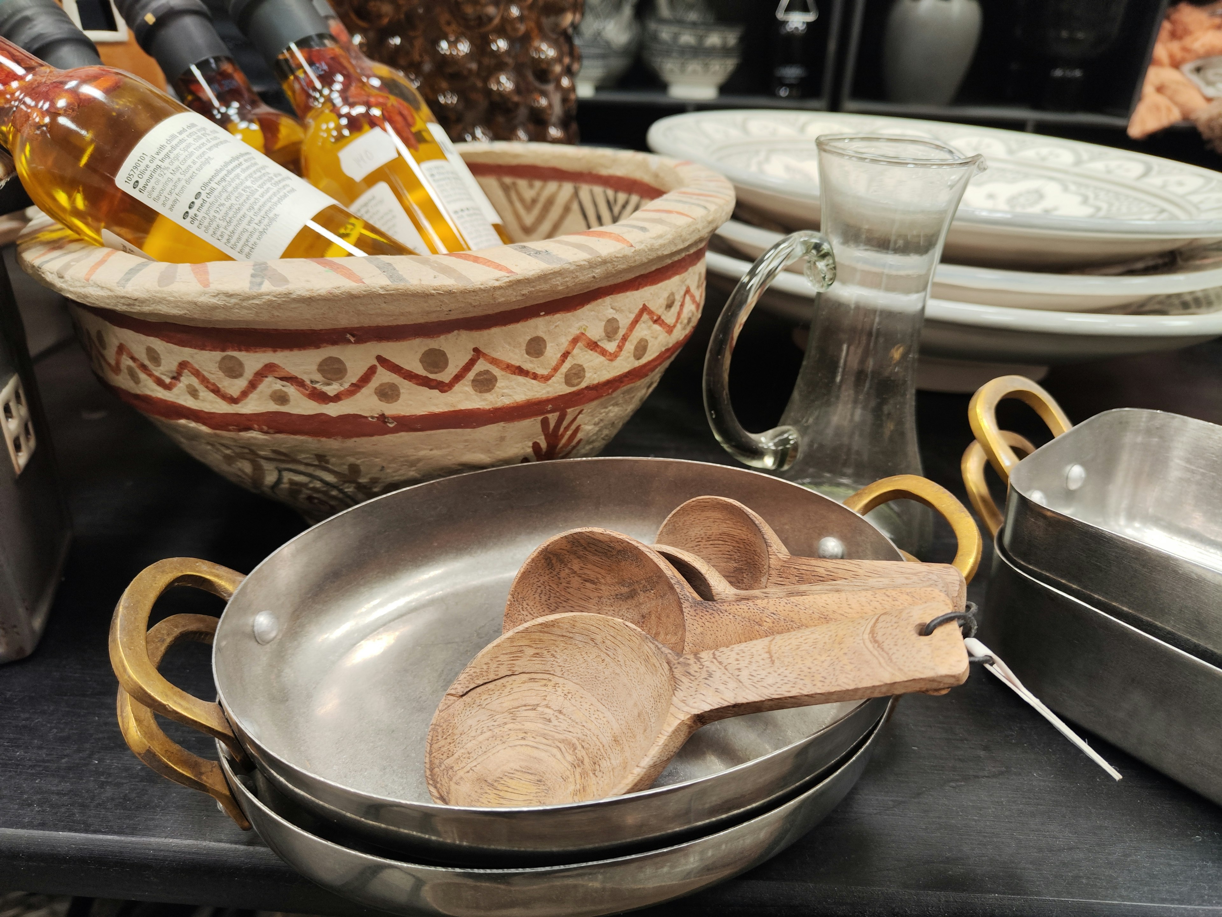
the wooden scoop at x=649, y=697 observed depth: 350 mm.
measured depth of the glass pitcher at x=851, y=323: 493 mm.
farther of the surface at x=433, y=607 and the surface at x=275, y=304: The surface at x=433, y=607.
